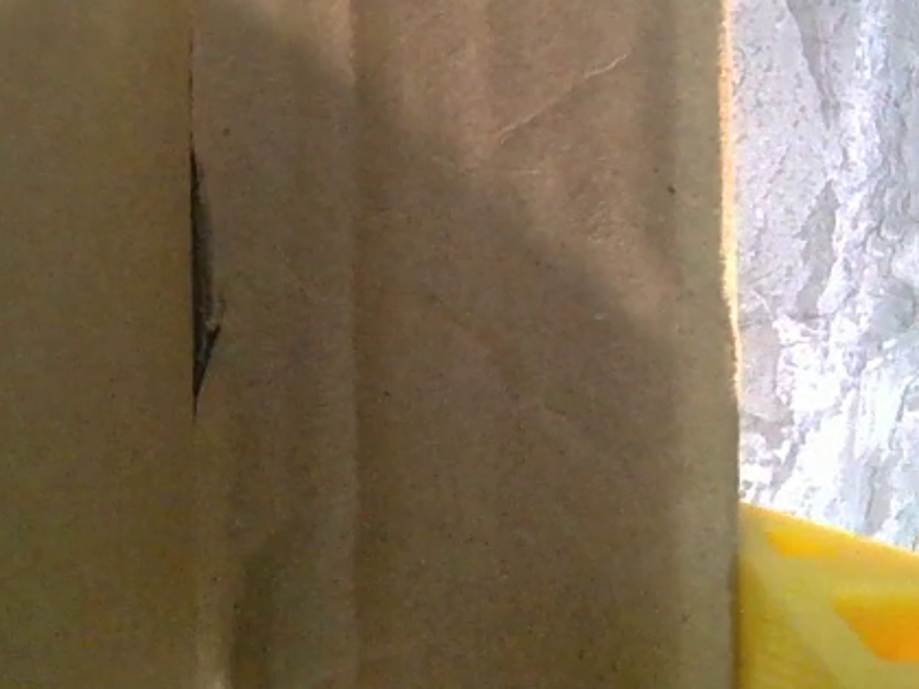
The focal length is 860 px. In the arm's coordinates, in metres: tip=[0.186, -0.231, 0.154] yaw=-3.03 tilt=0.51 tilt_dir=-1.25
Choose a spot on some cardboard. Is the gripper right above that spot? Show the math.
Cardboard: pixel (438, 517)
Going straight down, the gripper lands at: (453, 551)
Error right in the image: about 0.001 m
Error up in the image: about 0.010 m
Image right, in the arm's axes = (cos(yaw), sin(yaw)) = (cos(-3.03), sin(-3.03)) = (-0.994, -0.111)
Image up, in the arm's axes = (-sin(yaw), cos(yaw)) = (0.111, -0.994)
Move = error right * image right + error up * image up = 0.001 * (-0.994, -0.111) + 0.010 * (0.111, -0.994) = (0.000, -0.010) m
Target = tip + move = (0.186, -0.231) + (0.000, -0.010) = (0.186, -0.241) m
Length of the move = sqrt(0.000^2 + (-0.010)^2) = 0.010 m
Lined up (within 0.02 m)? 0.010 < 0.02, so yes
